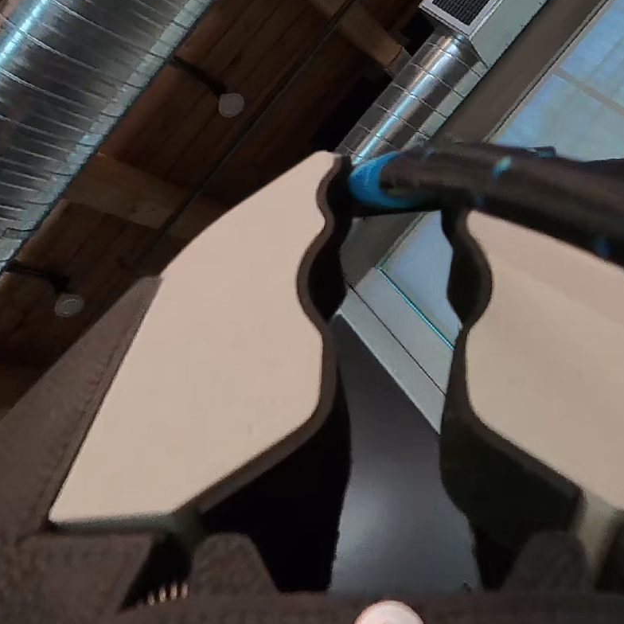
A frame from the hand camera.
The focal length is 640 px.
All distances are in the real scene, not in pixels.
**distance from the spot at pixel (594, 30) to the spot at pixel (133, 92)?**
around 2.48 metres

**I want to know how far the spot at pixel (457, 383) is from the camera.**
around 0.08 metres

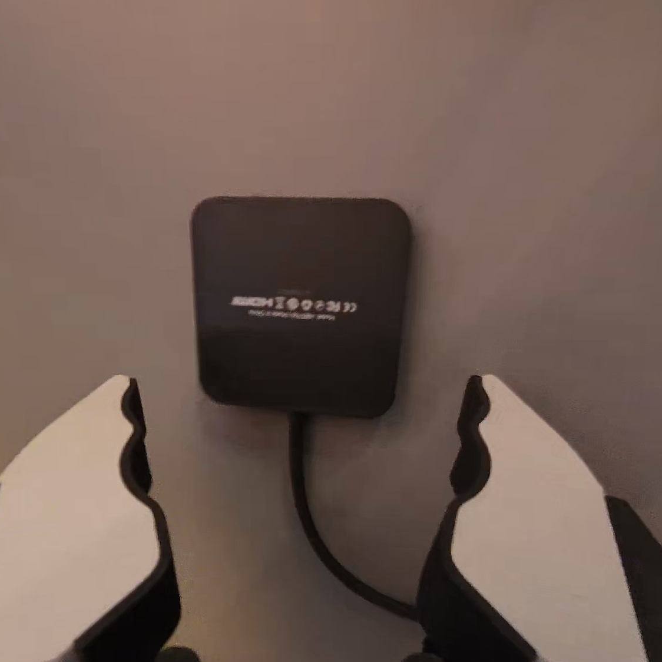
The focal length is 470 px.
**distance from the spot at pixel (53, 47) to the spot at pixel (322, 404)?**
around 0.13 metres

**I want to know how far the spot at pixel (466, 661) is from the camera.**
around 0.06 metres

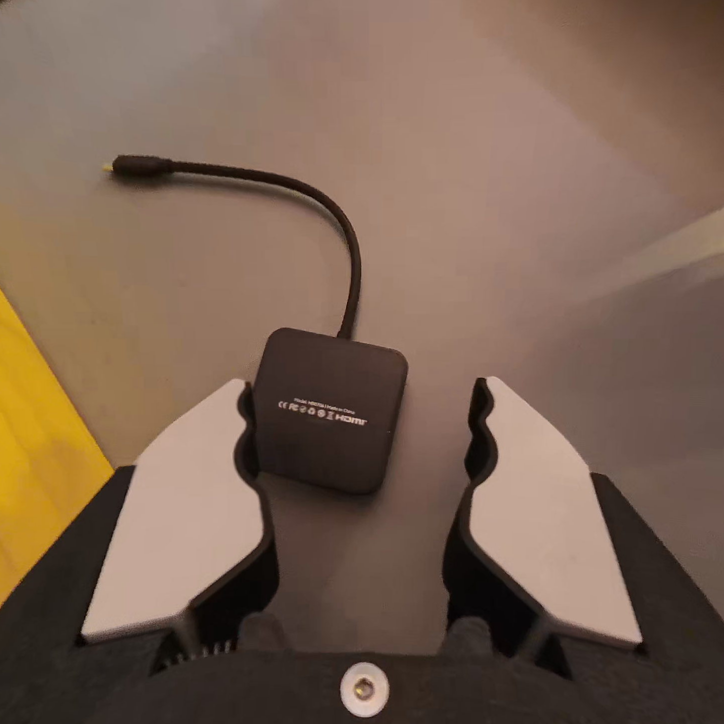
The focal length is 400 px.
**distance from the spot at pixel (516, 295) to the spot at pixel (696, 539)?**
around 0.12 metres

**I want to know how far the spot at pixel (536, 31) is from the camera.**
around 0.23 metres

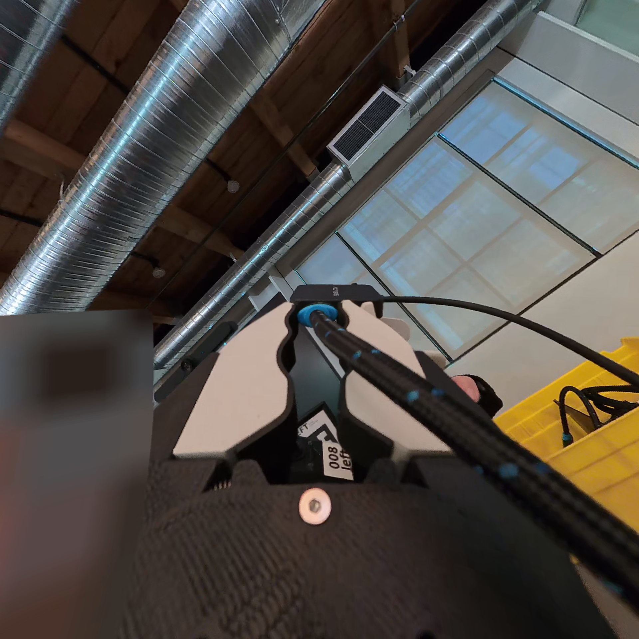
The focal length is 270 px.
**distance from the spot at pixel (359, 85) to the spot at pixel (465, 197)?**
around 1.59 metres

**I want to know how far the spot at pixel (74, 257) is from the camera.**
around 1.72 metres

